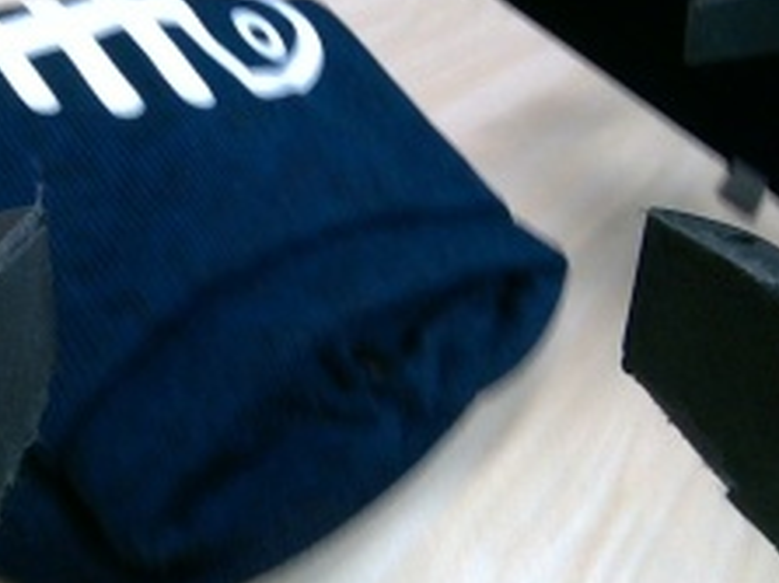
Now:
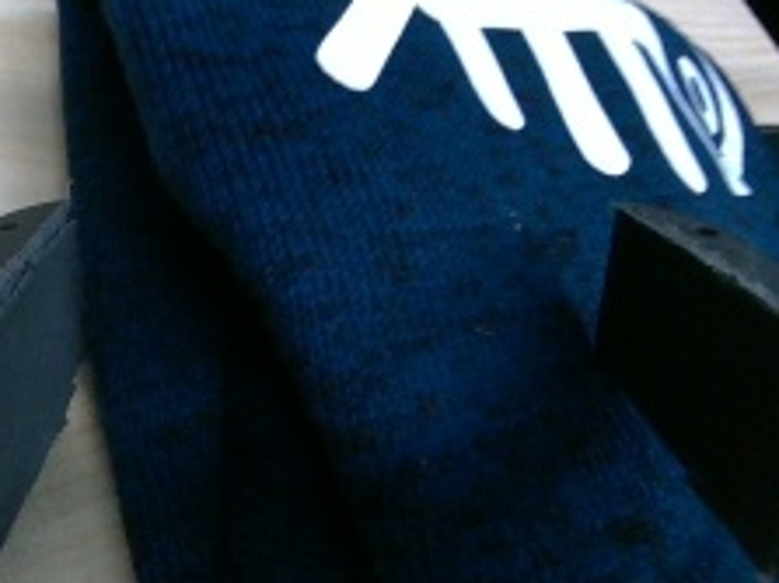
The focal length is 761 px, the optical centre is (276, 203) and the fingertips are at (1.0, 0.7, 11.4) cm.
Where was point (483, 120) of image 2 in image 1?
[26, 115]
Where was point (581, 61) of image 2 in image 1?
[108, 49]
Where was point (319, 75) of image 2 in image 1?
out of view
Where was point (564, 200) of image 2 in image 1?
[89, 143]
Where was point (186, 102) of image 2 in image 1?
out of view
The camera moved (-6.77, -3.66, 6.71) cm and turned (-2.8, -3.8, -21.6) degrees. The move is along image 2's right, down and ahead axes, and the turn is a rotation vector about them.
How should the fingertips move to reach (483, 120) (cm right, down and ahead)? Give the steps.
Same point in image 1: (26, 115)
Lens distortion: small
Without the rotation = (26, 115) rotated by (2.8, 3.8, 21.6) degrees = (134, 4)
Shift in x = 134 - 483 = -349 px
Pixels from centre = 134 - 276 = -142 px
Depth = (focal length * move right - pixels from centre * move ahead) / shift = (761 * (-6.77) - (-142) * 6.71) / (-349) = (-5151.97 - (-952.82)) / (-349) = -4199.15 / (-349) = 12.0 cm
Right of the camera = (x - centre x) * depth / focal length = (483 - 276) * 12.0 / 761 = 3.3 cm
Down from the camera = (y - centre y) * depth / focal length = (120 - 203) * 12.0 / 761 = -1.3 cm
Offset = (right, down, depth) - fingertips = (3.3, -1.3, 12.0) - (1.0, 0.7, 11.4) = (2.3, -2.0, 0.6) cm
Between the fingers? maybe
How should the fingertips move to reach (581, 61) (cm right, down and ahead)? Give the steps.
Same point in image 1: (108, 49)
Lens distortion: small
Without the rotation = (108, 49) rotated by (2.8, 3.8, 21.6) degrees = (233, -30)
Shift in x = 233 - 581 = -348 px
Pixels from centre = 233 - 276 = -43 px
Depth = (focal length * move right - pixels from centre * move ahead) / shift = (761 * (-6.77) - (-43) * 6.71) / (-348) = (-5151.97 - (-288.53)) / (-348) = -4863.44 / (-348) = 14.0 cm
Right of the camera = (x - centre x) * depth / focal length = (581 - 276) * 14.0 / 761 = 5.6 cm
Down from the camera = (y - centre y) * depth / focal length = (61 - 203) * 14.0 / 761 = -2.6 cm
Offset = (right, down, depth) - fingertips = (5.6, -2.6, 14.0) - (1.0, 0.7, 11.4) = (4.6, -3.3, 2.6) cm
Between the fingers? no
